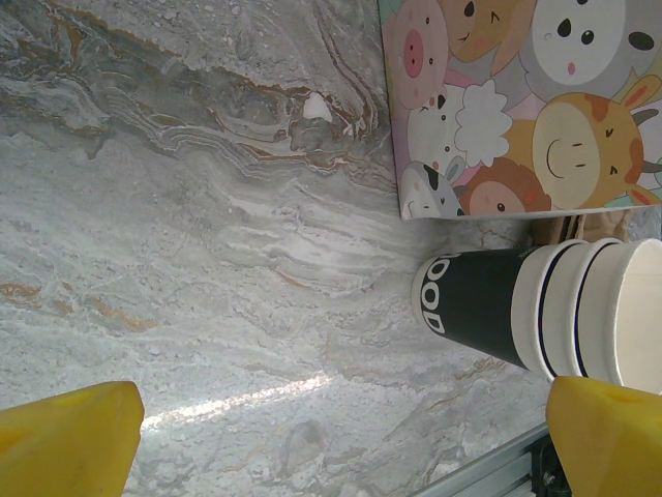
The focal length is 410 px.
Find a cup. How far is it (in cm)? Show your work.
Location: (566, 276)
Endpoints: (551, 372), (588, 244)
Apparent span = sqrt((588 - 551)^2 + (372 - 244)^2) = 133 px
Actual span: about 7.2 cm
Depth = focal length * actual span / apparent span = 410 * 7.2 / 133 = 22.2 cm
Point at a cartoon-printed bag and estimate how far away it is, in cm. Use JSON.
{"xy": [524, 103], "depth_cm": 19.4}
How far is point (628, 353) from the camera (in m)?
0.221
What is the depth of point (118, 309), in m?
0.203
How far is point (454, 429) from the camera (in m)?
0.347
